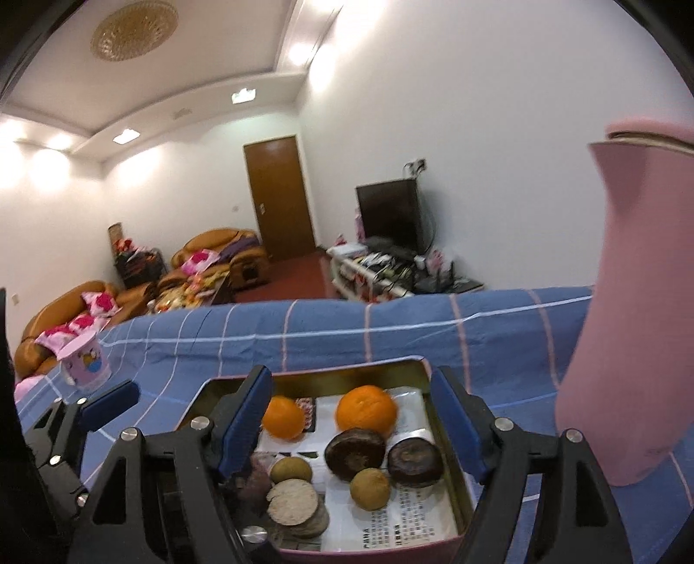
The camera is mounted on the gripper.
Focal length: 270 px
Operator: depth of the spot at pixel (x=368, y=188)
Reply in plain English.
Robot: The spot at pixel (x=368, y=188) sits about 1.80 m away.
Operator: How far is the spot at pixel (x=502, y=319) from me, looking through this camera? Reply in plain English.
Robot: 0.22 m, roughly.
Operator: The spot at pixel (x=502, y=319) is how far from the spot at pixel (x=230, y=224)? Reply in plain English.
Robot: I get 4.34 m.
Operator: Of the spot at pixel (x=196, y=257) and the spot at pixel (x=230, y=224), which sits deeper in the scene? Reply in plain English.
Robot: The spot at pixel (x=230, y=224), it's more distant.
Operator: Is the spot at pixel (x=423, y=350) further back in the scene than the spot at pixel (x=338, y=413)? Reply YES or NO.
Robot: YES
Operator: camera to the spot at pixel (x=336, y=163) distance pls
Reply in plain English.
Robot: Approximately 2.72 m.
